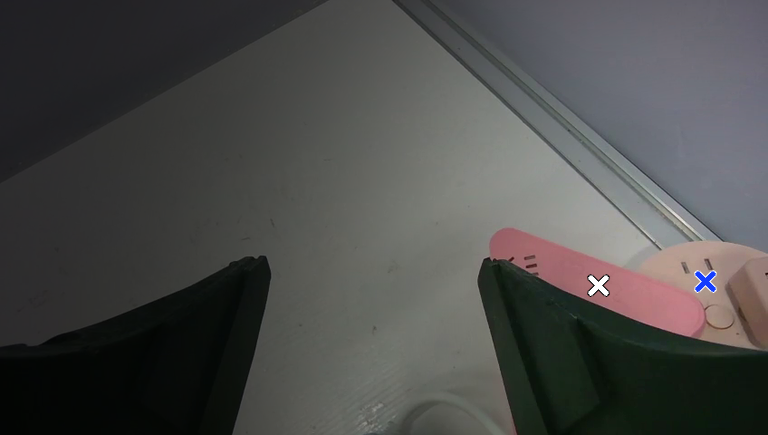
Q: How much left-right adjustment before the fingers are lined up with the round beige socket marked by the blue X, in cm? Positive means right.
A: 20.6
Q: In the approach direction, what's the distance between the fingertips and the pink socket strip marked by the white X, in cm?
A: 4.1
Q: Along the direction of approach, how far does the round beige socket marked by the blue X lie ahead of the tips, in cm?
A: 4.2
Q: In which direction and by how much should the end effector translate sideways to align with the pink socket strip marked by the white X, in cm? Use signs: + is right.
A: 13.9
